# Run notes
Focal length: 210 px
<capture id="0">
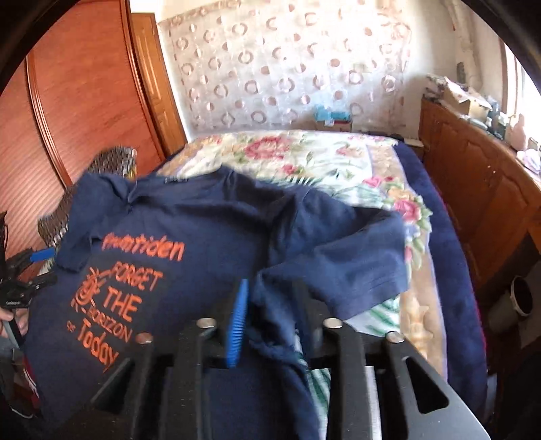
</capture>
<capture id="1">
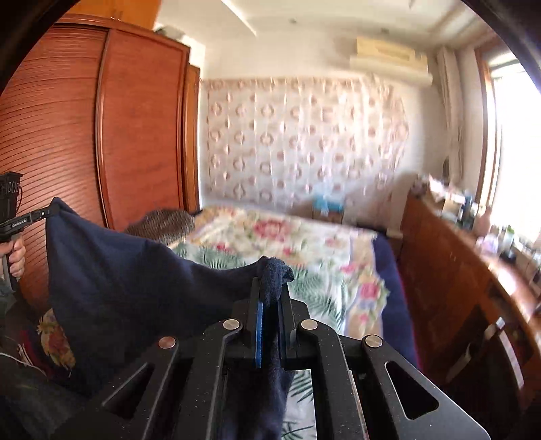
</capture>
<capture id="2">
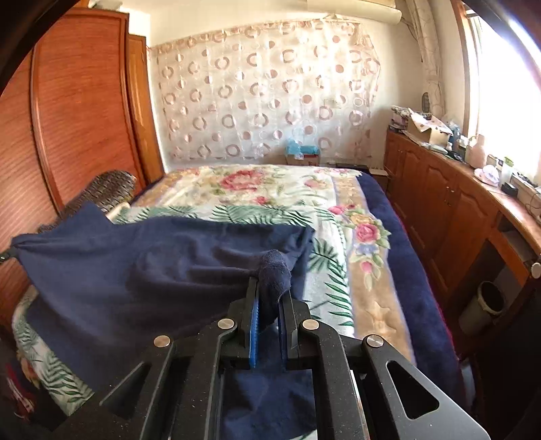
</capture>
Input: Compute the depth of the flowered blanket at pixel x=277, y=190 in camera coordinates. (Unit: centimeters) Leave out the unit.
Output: 114.0
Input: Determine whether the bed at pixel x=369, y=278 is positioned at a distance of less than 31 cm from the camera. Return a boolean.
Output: False
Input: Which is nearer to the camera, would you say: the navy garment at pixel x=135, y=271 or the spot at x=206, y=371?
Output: spot at x=206, y=371
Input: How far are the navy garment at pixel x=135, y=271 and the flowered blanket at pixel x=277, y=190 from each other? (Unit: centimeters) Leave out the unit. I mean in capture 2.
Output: 96.0
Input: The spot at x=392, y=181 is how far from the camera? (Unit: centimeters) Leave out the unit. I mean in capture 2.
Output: 165.9
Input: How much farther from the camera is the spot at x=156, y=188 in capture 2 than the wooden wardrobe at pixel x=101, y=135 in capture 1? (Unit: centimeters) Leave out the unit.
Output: 51.2
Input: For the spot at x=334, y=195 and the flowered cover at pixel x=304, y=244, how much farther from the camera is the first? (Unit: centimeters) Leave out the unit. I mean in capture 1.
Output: 90.2
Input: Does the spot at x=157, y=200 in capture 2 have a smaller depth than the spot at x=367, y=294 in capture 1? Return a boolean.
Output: False
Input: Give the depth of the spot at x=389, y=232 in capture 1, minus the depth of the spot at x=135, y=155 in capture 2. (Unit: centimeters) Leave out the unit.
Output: 85.6
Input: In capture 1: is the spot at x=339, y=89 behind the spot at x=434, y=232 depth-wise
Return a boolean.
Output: True
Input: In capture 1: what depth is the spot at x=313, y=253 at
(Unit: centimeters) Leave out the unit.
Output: 119.6
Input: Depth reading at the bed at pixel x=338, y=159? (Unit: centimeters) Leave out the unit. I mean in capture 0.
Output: 92.5
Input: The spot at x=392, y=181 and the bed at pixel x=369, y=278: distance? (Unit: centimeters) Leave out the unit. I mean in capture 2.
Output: 147.2
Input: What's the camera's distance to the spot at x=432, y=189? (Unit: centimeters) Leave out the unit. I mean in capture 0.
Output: 69.0
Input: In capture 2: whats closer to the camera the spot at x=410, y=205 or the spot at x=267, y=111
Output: spot at x=410, y=205
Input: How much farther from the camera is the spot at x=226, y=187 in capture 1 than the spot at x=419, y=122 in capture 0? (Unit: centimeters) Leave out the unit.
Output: 114.0
